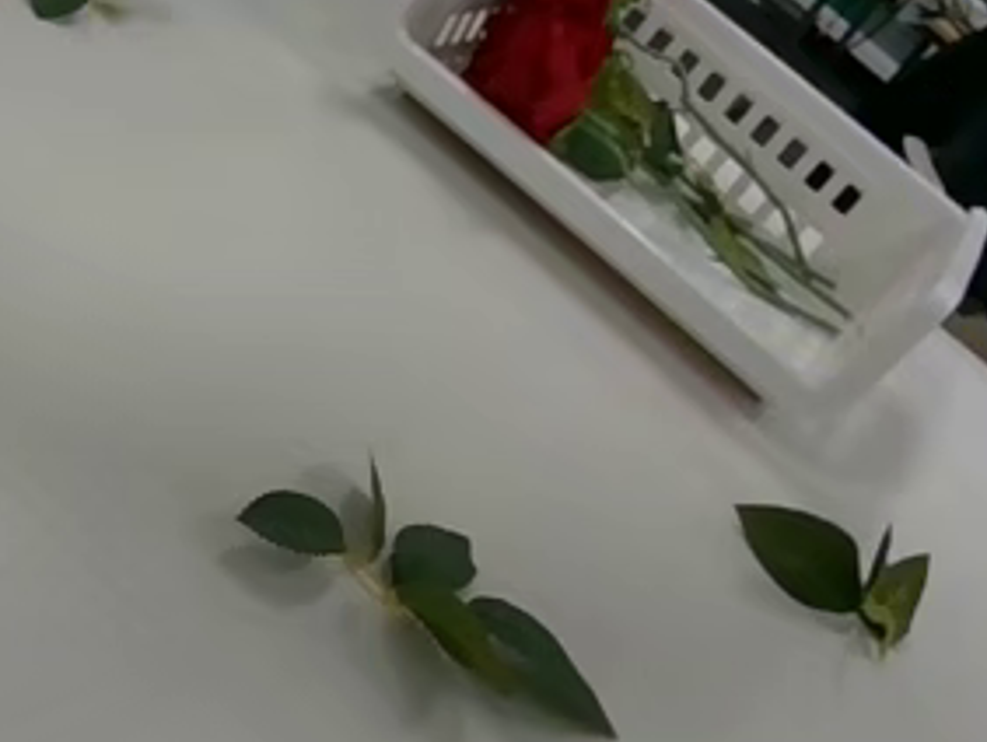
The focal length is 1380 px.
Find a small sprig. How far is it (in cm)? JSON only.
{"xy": [820, 565], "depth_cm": 67.0}
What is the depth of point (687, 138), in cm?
98.7
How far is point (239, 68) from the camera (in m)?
0.761
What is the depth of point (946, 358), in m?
1.068
